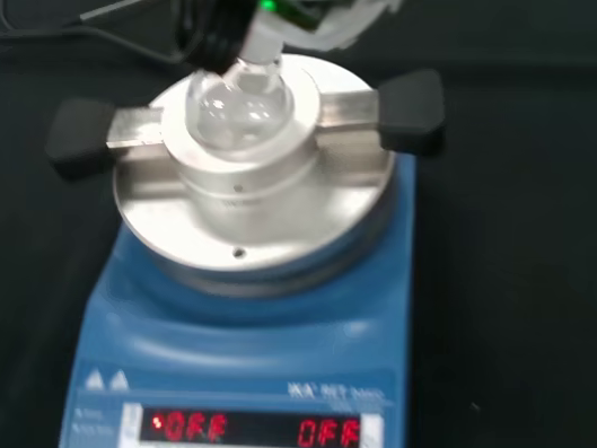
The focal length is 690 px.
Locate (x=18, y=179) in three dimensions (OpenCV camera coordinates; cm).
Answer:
(-19.5, -3.1, 49.1)

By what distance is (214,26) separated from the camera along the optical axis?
0.242 meters

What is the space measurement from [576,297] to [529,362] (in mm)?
48

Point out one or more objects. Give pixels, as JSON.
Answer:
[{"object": "small clear glass flask", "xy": [235, 111]}]

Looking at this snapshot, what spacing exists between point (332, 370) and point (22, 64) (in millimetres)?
395

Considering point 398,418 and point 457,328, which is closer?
point 398,418

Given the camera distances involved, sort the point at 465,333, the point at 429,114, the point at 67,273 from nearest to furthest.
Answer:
1. the point at 429,114
2. the point at 465,333
3. the point at 67,273

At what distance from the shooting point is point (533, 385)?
1.148 ft

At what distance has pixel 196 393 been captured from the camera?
12.82 inches

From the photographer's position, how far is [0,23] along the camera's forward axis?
1.980ft

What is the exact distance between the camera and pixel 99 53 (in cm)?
55.9

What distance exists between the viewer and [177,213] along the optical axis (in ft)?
1.127

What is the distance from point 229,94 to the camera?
0.991 feet

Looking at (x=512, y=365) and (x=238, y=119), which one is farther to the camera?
(x=512, y=365)

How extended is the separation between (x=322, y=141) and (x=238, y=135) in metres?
0.043

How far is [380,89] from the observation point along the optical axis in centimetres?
32.1

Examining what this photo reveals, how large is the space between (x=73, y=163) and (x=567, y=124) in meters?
0.302

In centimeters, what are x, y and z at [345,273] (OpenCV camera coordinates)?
(2.4, 2.5, 34.2)
